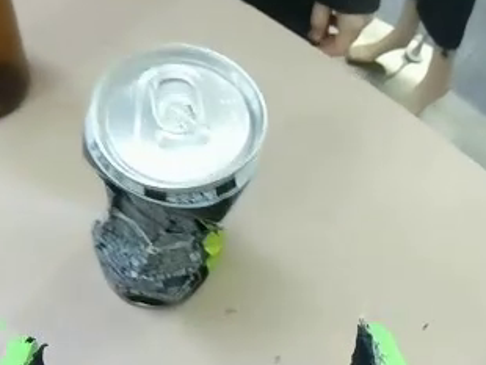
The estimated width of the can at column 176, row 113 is 49 mm.
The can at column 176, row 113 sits 174 mm from the camera.
